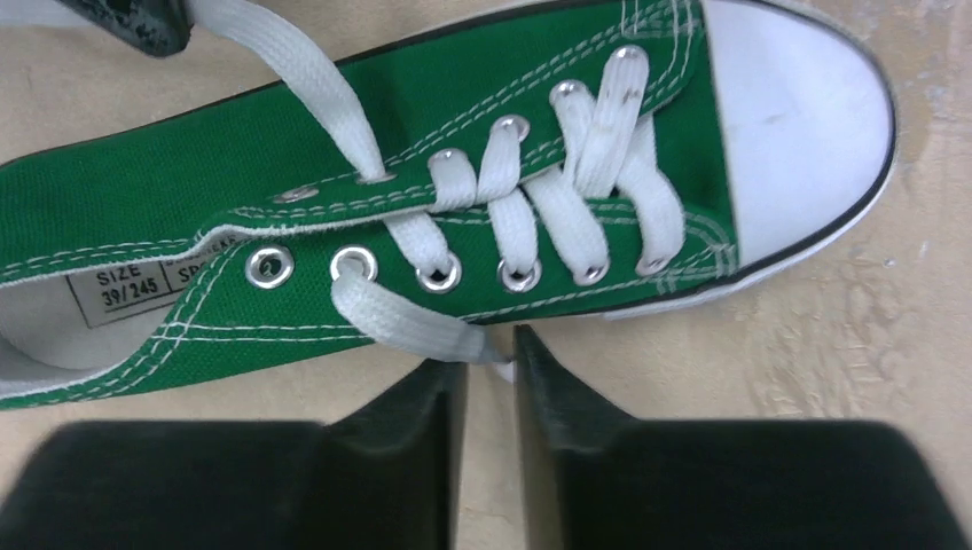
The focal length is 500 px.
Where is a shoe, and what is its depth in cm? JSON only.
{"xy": [572, 157], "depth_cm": 11.0}
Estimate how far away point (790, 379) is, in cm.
17.9
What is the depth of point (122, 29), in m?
0.104
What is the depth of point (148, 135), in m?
0.119
